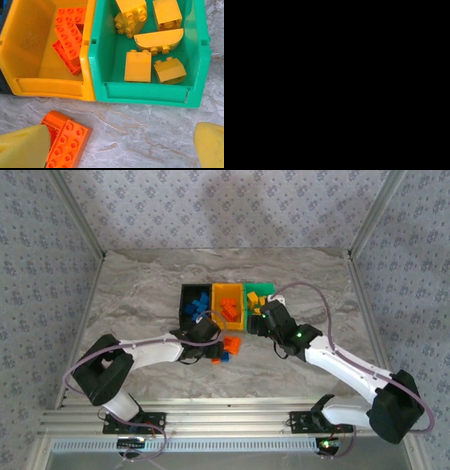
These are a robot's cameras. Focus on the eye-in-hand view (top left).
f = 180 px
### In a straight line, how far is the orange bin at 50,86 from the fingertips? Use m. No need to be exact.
0.16

